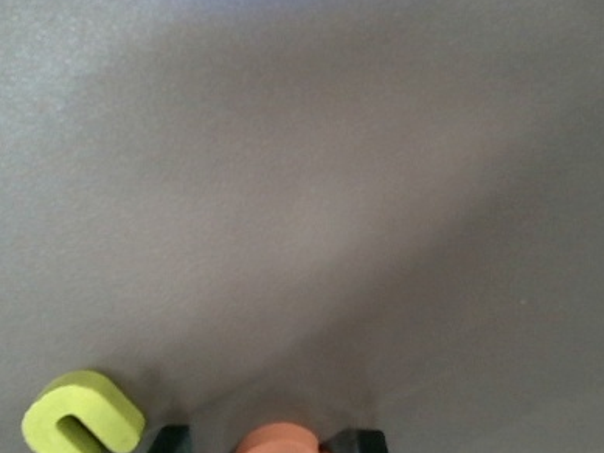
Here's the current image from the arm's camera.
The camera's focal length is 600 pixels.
I want to know how far the spot at (61, 428) is from the camera. Roughly is fine. Estimated at 143 millimetres.
The spot at (3, 435) — depth? Roughly is fine. Around 150 millimetres.
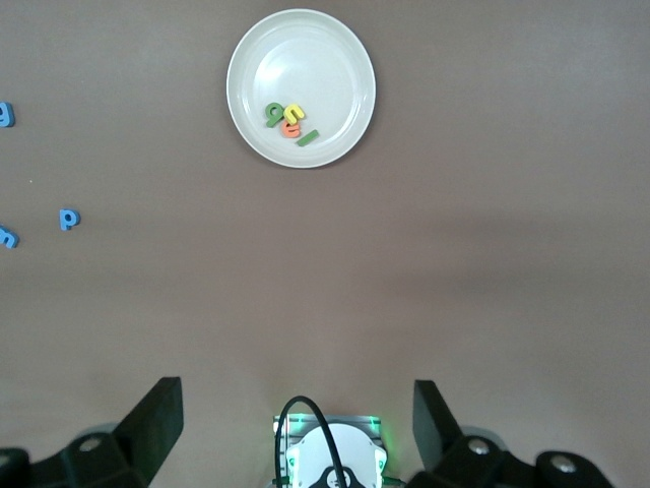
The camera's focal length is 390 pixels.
I want to know how far the spot at (607, 233) is from the camera. Roughly is fine. Estimated at 602 millimetres.
The spot at (438, 233) — depth? Roughly is fine. Around 606 millimetres.
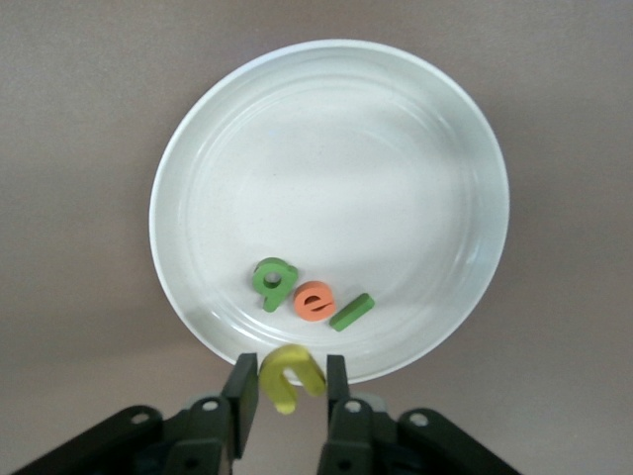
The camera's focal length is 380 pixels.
I want to know how far the spot at (292, 192) is from the camera. Roughly is fine. Estimated at 222 millimetres.
The spot at (589, 170) — depth? Roughly is fine. Around 244 millimetres.
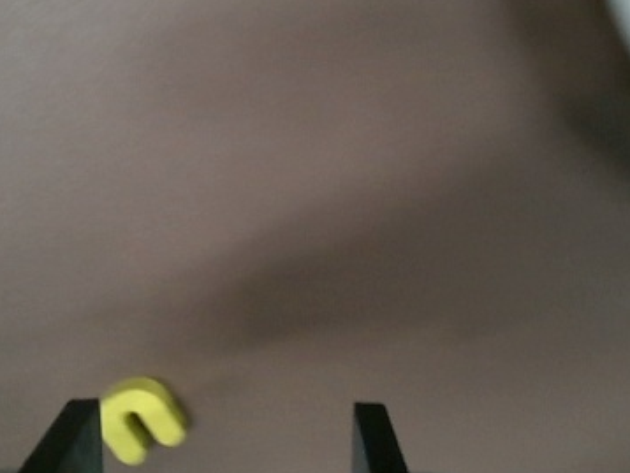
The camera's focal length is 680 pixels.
I want to know how far the spot at (296, 141) is from the camera. Roughly is fine. Estimated at 195 millimetres.
The spot at (125, 426) — depth? Roughly is fine. Around 212 millimetres.
